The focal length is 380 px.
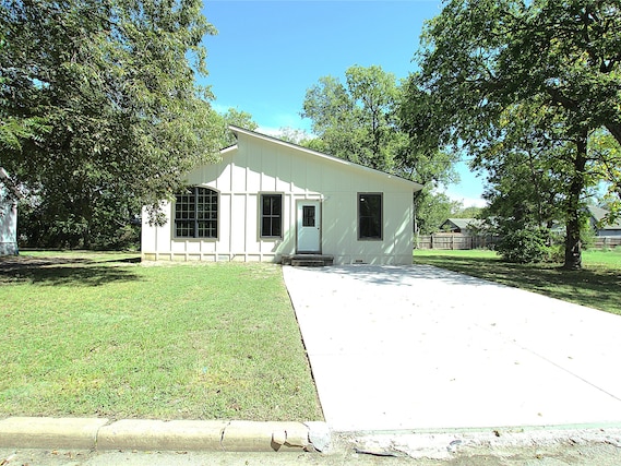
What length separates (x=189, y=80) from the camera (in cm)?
992

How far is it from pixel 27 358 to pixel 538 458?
15.6ft

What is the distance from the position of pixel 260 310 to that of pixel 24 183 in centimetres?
906

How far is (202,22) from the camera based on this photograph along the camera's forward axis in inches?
414

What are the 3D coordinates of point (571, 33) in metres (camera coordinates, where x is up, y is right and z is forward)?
(6.07, 7.92, 11.77)

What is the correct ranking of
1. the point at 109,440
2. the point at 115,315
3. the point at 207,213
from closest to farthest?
the point at 109,440
the point at 115,315
the point at 207,213

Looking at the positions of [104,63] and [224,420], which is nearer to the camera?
[224,420]

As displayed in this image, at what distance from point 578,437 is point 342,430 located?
1.76m

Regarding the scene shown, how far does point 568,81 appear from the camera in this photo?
11.9 m

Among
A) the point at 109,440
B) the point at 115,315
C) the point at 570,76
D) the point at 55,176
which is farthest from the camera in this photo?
the point at 570,76

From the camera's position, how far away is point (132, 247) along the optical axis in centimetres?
2425

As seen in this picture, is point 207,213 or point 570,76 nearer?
point 570,76

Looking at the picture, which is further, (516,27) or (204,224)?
(204,224)

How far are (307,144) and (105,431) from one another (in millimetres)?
33521

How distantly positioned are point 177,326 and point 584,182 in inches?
681

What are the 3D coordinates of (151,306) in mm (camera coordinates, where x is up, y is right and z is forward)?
(-1285, -2802, 6734)

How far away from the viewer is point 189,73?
396 inches

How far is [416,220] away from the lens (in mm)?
38954

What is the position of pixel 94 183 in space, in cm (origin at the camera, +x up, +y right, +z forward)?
(134, -592, 1047)

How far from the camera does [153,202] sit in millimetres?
10978

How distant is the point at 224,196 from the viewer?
1462cm

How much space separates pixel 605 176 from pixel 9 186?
21419mm

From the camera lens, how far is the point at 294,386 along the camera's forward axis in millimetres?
3471
